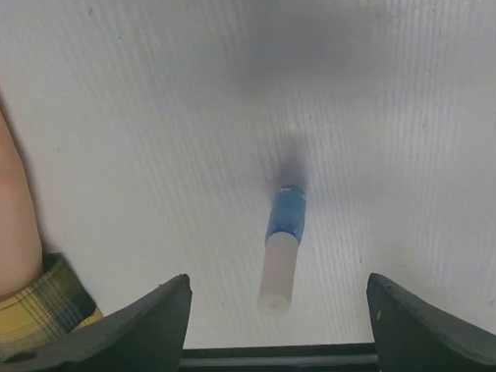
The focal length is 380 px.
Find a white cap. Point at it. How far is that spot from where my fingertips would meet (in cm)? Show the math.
Where the fingertips would meet: at (278, 281), depth ≈ 14.9 cm
White cap: at (282, 245), depth ≈ 18.8 cm
Forward = object depth − fingertip depth = 18.8 − 14.9 = 3.9 cm
Right of the fingertips ≈ 0.1 cm
Down from the fingertips ≈ -1.3 cm
Total distance = √(forward² + right² + down²) = √(3.9² + 0.1² + (-1.3)²) = 4.1 cm
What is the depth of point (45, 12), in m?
0.184
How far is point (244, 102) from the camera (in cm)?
20.2
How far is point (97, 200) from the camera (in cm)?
24.9
